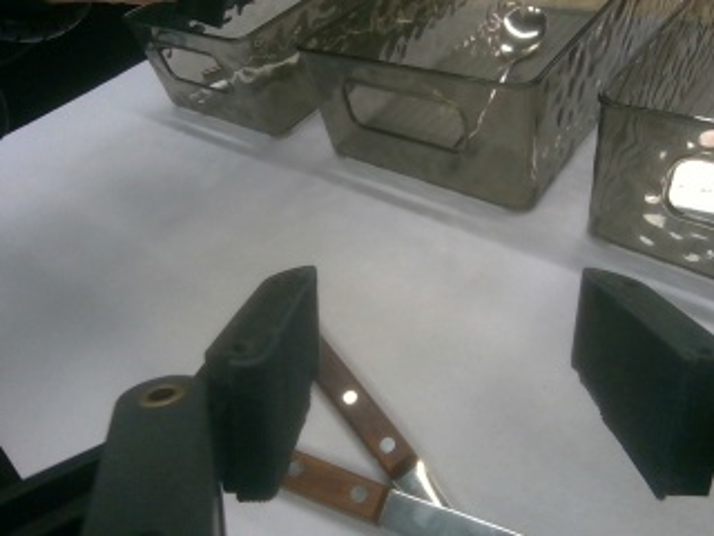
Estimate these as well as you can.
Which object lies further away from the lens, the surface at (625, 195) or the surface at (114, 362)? surface at (114, 362)
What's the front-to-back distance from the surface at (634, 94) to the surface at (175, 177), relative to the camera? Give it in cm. 15.6
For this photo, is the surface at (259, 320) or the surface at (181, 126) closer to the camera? surface at (259, 320)
